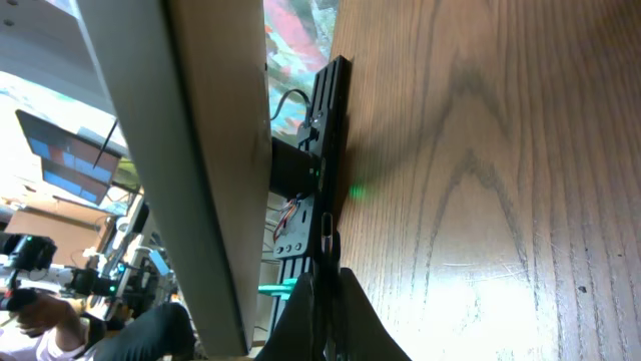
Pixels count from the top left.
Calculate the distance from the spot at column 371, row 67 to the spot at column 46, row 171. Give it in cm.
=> 227.8
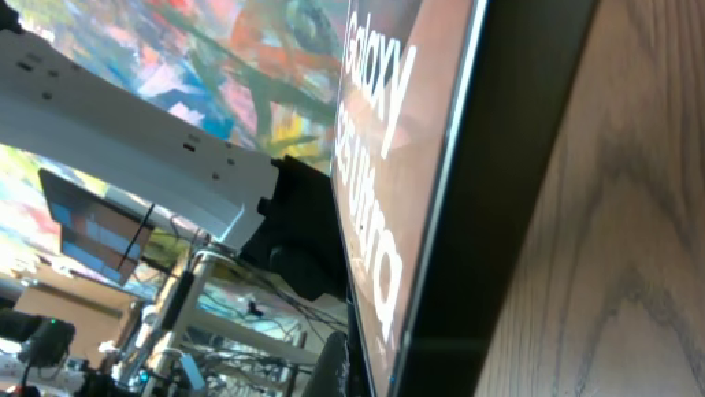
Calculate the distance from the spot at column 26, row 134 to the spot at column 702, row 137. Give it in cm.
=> 40.3
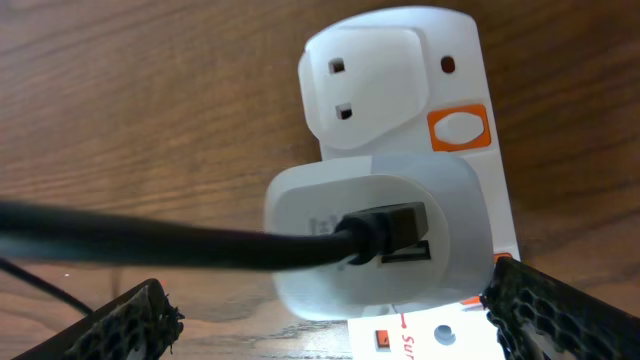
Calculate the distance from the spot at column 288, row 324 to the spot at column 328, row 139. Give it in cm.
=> 9.9
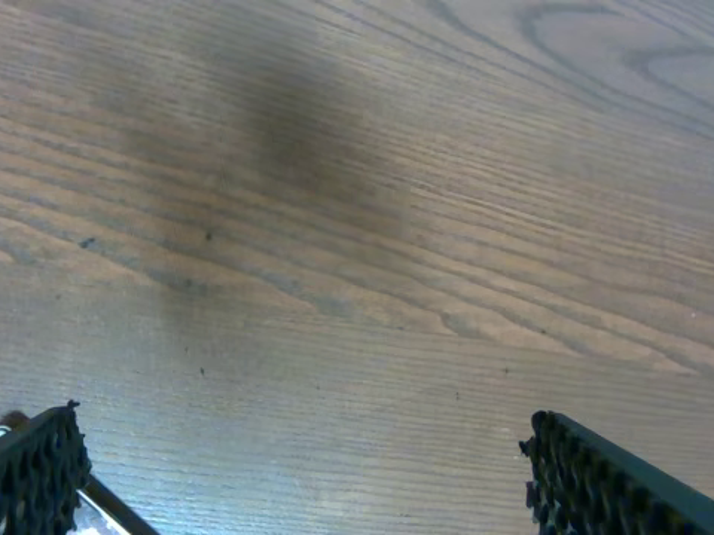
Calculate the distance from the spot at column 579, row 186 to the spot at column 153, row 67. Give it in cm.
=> 30.5
